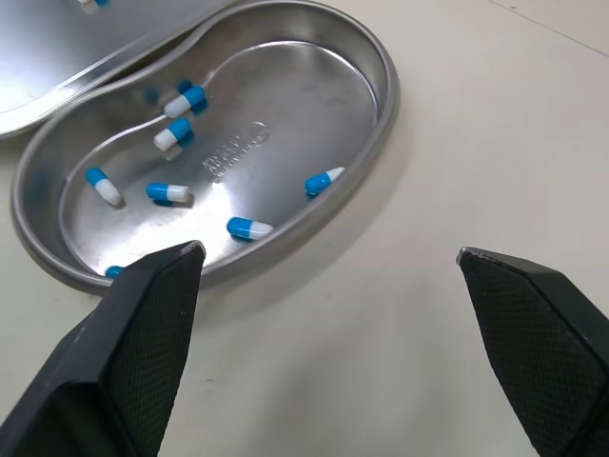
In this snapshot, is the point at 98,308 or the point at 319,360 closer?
the point at 98,308

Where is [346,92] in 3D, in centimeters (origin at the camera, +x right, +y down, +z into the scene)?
(2.1, -7.1, 19.0)

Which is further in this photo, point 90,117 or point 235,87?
point 235,87

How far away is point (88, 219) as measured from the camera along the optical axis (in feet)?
0.528

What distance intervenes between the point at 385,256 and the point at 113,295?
106 millimetres

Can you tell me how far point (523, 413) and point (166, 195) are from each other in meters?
0.147

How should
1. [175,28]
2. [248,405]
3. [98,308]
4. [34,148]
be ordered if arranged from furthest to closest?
[175,28] → [34,148] → [248,405] → [98,308]

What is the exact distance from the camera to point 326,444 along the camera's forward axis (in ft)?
0.386

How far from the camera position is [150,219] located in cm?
16.2

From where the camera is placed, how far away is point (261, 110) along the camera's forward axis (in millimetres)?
188

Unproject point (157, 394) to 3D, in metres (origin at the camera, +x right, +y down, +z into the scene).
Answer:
(-0.028, 0.031, 0.069)

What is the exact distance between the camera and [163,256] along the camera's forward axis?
8.3cm

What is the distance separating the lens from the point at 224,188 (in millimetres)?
169

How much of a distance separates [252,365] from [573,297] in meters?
0.099

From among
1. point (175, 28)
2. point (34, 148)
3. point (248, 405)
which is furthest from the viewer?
point (175, 28)

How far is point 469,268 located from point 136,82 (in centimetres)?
16.3

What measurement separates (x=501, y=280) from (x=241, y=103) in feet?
0.504

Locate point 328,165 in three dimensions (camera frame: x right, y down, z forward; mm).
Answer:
(11, -31, 173)

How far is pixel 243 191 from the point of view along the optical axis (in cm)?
16.8

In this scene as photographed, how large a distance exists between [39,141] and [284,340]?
132 millimetres

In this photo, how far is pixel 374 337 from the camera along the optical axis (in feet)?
0.438

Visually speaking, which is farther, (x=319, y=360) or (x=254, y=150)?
(x=254, y=150)

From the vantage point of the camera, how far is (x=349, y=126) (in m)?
0.182
